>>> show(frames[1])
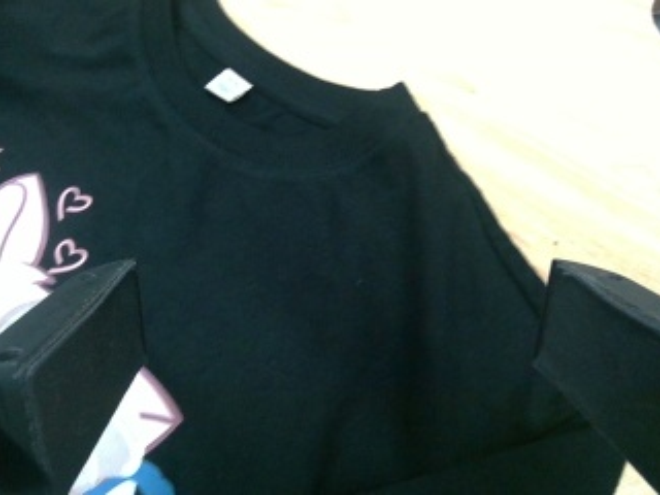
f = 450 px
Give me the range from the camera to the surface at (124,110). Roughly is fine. 20 centimetres
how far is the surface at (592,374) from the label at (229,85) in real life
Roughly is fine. 18 centimetres
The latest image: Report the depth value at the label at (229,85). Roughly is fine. 20 centimetres
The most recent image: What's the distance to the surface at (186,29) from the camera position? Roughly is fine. 21 centimetres
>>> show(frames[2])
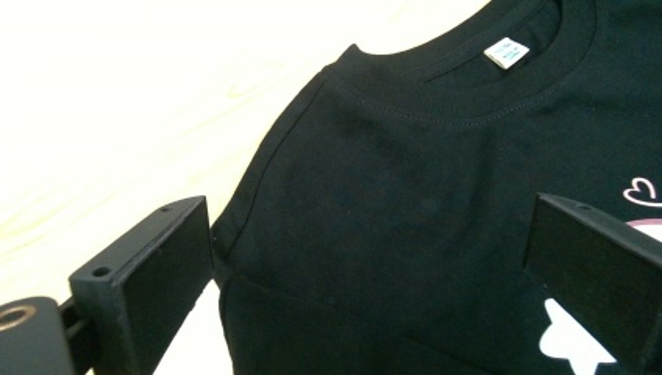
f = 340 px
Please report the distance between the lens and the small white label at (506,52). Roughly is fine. 17 centimetres
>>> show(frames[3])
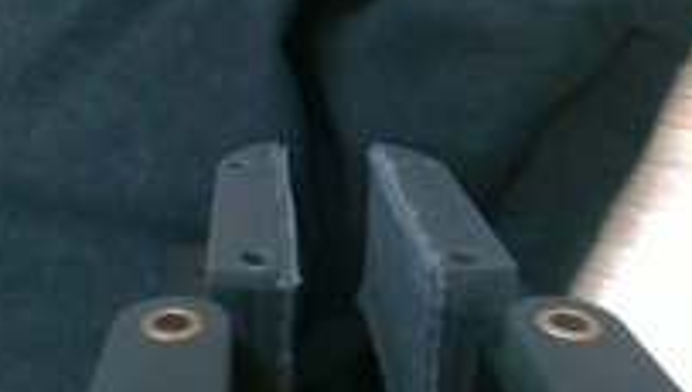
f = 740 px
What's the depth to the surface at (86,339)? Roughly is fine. 16 centimetres
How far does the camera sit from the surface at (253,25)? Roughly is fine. 18 centimetres
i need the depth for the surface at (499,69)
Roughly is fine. 15 centimetres
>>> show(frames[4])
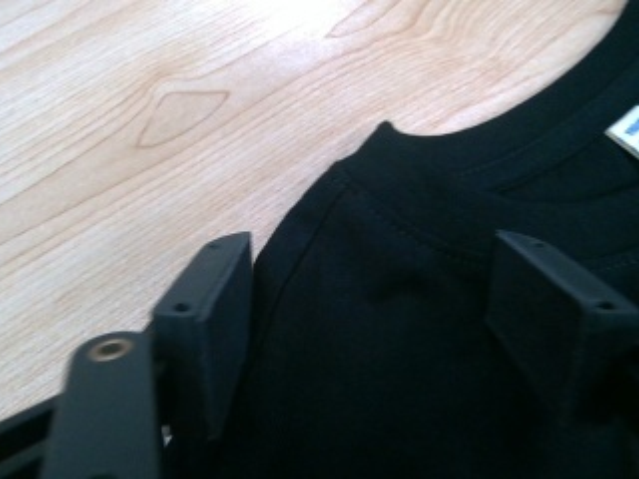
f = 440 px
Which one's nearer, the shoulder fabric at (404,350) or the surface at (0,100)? the shoulder fabric at (404,350)
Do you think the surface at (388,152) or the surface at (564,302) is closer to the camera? the surface at (564,302)
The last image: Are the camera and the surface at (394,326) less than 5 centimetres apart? no
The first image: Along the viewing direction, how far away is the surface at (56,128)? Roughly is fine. 19 centimetres
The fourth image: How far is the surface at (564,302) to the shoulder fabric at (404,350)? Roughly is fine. 3 centimetres
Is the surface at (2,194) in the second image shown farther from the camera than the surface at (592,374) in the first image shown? yes
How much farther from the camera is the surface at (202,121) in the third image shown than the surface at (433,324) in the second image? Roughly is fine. 5 centimetres
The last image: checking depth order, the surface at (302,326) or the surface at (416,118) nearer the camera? the surface at (302,326)
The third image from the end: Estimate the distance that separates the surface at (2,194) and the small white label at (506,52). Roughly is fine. 25 centimetres
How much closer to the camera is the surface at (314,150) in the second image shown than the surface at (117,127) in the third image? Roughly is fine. 3 centimetres
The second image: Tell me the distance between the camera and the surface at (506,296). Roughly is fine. 13 centimetres
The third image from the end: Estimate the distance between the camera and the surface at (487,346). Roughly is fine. 12 centimetres
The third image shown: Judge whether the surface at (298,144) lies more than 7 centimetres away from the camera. yes
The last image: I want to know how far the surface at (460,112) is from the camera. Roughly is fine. 13 centimetres
